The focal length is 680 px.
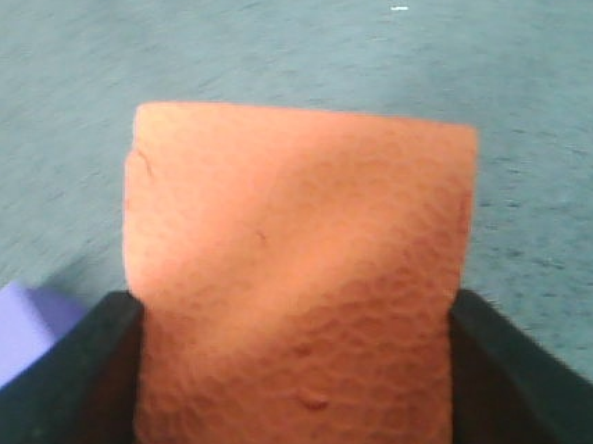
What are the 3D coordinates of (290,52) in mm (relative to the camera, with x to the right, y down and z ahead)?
(-3, -95, 376)

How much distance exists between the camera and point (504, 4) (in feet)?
1.17

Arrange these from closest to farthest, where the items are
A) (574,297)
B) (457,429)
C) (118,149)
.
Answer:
(457,429)
(574,297)
(118,149)

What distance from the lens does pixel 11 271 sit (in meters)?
0.37

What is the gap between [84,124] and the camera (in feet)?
1.28

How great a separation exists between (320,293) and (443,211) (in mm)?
24

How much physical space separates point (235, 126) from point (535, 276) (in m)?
0.24

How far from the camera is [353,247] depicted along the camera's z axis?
0.359 ft

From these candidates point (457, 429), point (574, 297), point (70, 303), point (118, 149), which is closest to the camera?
point (457, 429)

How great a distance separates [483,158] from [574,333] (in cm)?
9.1

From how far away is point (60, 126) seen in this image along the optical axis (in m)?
0.39

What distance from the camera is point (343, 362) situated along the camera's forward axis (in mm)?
107

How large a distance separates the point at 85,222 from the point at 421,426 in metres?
0.30

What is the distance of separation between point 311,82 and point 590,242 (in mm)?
161

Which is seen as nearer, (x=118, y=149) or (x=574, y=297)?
(x=574, y=297)

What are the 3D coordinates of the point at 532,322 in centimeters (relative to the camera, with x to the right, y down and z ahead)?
(10.6, 4.5, 31.1)

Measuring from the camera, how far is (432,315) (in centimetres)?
10.8

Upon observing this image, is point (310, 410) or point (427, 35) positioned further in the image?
point (427, 35)

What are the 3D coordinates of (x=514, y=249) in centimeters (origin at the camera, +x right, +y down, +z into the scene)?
(10.2, 1.2, 32.2)

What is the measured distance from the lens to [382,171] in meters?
0.11

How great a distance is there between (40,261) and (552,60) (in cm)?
28.8

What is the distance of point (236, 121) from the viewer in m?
0.11
